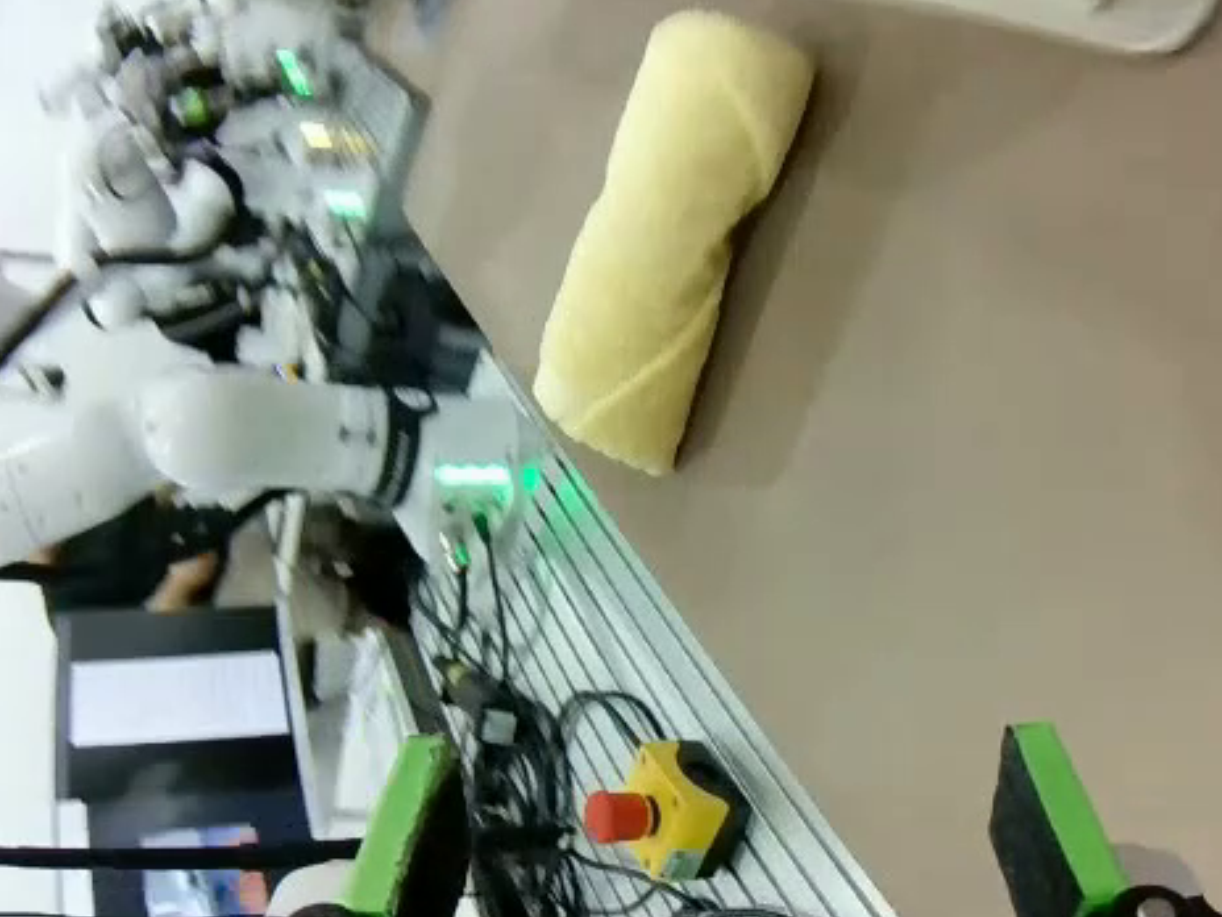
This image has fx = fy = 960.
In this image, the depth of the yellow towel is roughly 0.415 m.
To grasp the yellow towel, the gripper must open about 0.072 m.
